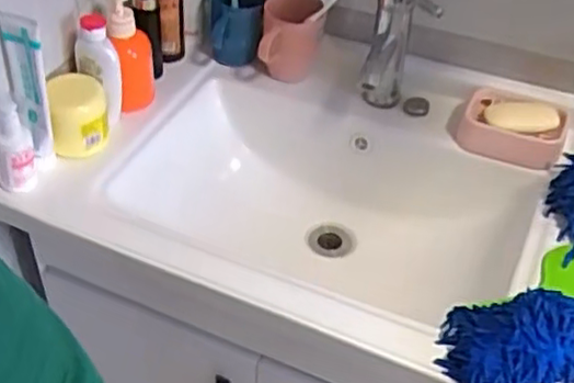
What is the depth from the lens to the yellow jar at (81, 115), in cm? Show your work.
Edges: (73, 72), (84, 159)
True span across the line of sight: about 10.8 cm
Span in the image = sqrt((84 - 73)^2 + (159 - 72)^2) = 88 px
Focal length: about 740 px
Depth = focal length * true span / span in the image = 740 * 10.8 / 88 = 90.8 cm
